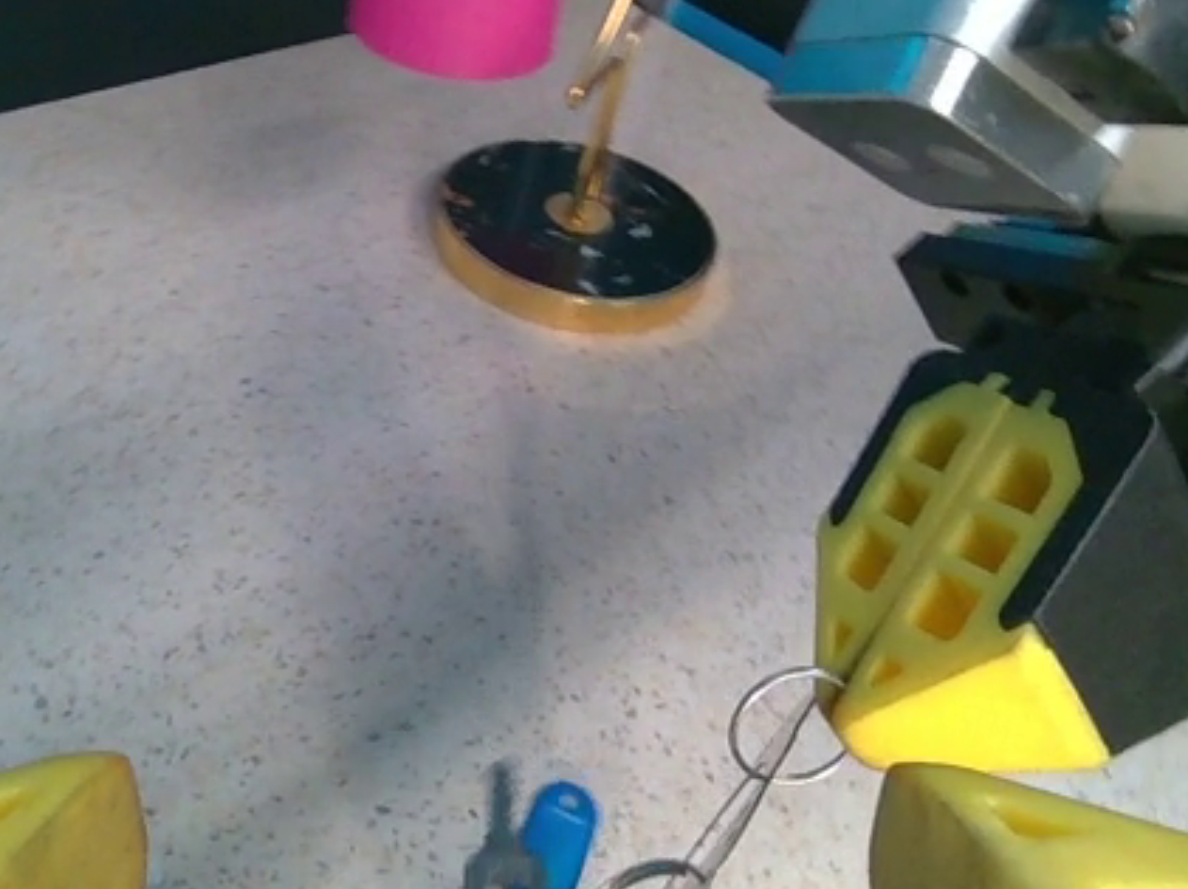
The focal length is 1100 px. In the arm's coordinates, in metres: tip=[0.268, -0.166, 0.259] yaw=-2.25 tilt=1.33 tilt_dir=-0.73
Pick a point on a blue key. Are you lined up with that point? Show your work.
Blue key: at (554, 836)
Going straight down, the gripper lands: below the picture
Error right in the picture ≈ 0.059 m
Error up in the picture ≈ 0.126 m
Picture right, in the arm's axes = (cos(yaw), sin(yaw)) = (cos(-2.25), sin(-2.25)) = (-0.628, -0.778)
Picture up, in the arm's axes = (-sin(yaw), cos(yaw)) = (0.778, -0.628)
Move = error right × picture right + error up × picture up = 0.059 × (-0.628, -0.778) + 0.126 × (0.778, -0.628) = (0.061, -0.125) m
New position = tip + move = (0.268, -0.166) + (0.061, -0.125) = (0.329, -0.291) m
Distance to move = √(0.061² + (-0.125)²) = 0.139 m
Lined up (within 0.02 m)? 0.139 ≥ 0.02, so no
